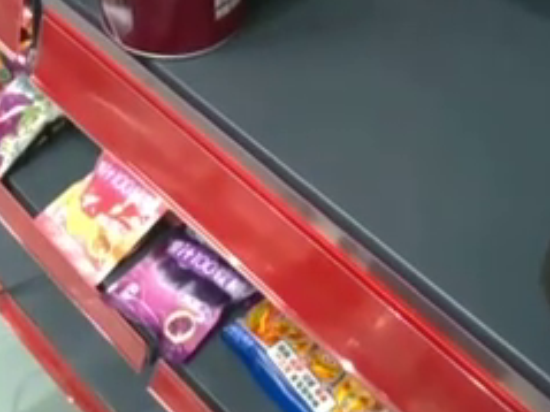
[request] Does the gap between the lens and the point at (263, 10) exceed 20 cm? Write 1 for yes and 0 for no.
[reply] 1
[request] Estimate, in the real 3D scene, the distance from the point at (1, 12) to the point at (475, 235). In centimetres, please.
[reply] About 25.8 cm
[request] What's the difference between how far the point at (28, 309) is and how far the point at (201, 300) is from the camera? In centimetres, please.
[reply] About 44.5 cm
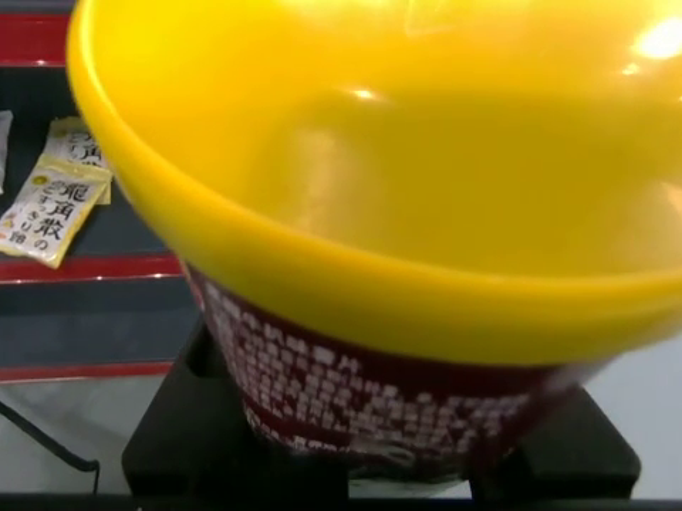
[request] Does the gap between the lens and the point at (50, 91) exceed 39 cm? Write 1 for yes and 0 for no.
[reply] 1
[request] Estimate, in the real 3D scene, the distance from the point at (118, 435) to the point at (44, 212). In centimetres, please.
[reply] About 60.8 cm
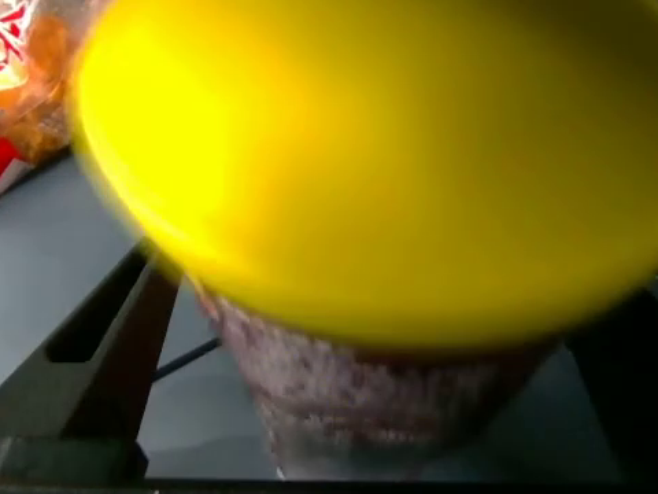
[request] Does the gap between the lens and the point at (4, 80) exceed 15 cm? Write 1 for yes and 0 for no.
[reply] 1
[request] Estimate, in the real 3D scene, the distance from the point at (84, 176) to the point at (8, 258). In centimetres, please.
[reply] About 7.5 cm
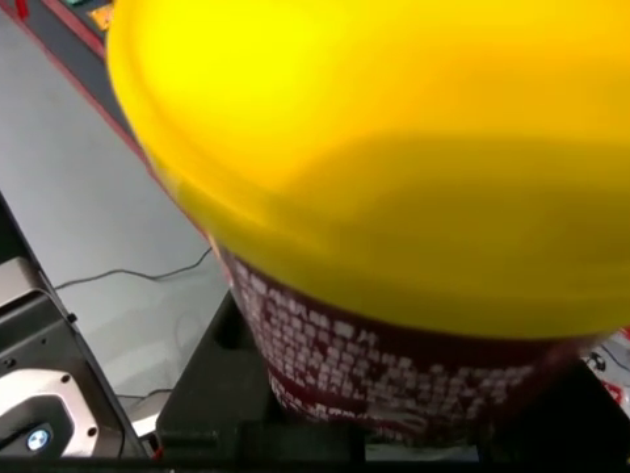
[request] Does the gap between the lens and the point at (147, 351) exceed 260 cm? Write 1 for yes and 0 for no.
[reply] 0
[request] Estimate, in the real 3D scene, the distance from the point at (67, 107) to the point at (24, 96). In centimetres, please.
[reply] About 21.5 cm
